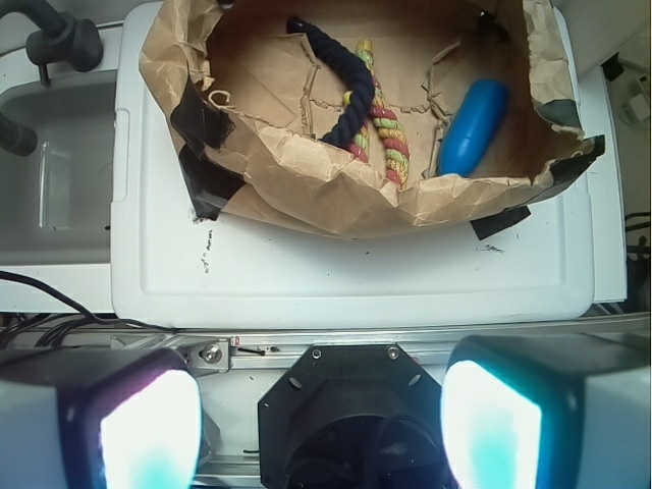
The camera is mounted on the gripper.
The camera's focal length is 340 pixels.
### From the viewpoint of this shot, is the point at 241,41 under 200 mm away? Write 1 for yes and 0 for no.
0

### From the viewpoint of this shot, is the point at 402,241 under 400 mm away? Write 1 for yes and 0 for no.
1

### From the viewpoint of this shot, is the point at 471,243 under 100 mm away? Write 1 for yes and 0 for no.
0

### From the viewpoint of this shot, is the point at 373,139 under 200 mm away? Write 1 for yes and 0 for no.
0

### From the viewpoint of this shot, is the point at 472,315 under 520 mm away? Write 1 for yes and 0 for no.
1

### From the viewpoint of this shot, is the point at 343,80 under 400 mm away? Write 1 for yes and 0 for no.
1

